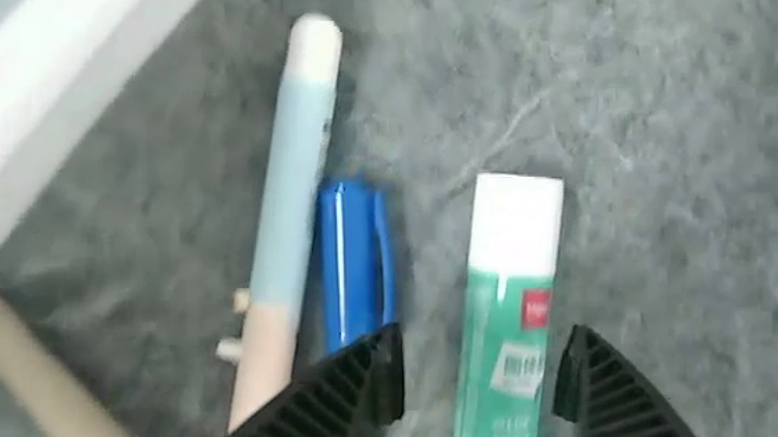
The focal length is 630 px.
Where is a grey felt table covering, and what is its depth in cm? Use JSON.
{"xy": [685, 63], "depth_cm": 15.2}
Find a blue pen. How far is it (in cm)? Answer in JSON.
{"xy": [356, 251], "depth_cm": 14.3}
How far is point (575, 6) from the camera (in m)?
0.150
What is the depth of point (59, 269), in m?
0.147
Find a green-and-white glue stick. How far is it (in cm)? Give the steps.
Location: (518, 209)
Endpoints: (461, 356), (544, 364)
Apparent size = √((544 - 461)² + (364 - 356)²) = 83 px
Real size ≈ 1.9 cm
Distance = focal length · real size / apparent size = 630 · 1.9 / 83 = 14.4 cm
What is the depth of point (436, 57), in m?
0.148
